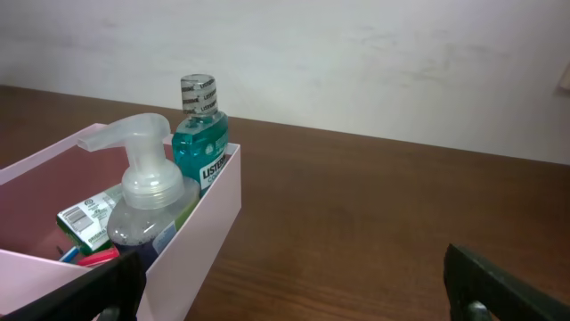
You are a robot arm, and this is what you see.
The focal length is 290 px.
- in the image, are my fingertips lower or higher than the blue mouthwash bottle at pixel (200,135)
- lower
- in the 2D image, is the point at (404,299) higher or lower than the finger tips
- lower
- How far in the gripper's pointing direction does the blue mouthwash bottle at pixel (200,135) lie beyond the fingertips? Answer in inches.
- 7.0 inches
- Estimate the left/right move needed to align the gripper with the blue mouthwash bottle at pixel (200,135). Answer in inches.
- left by 3.0 inches
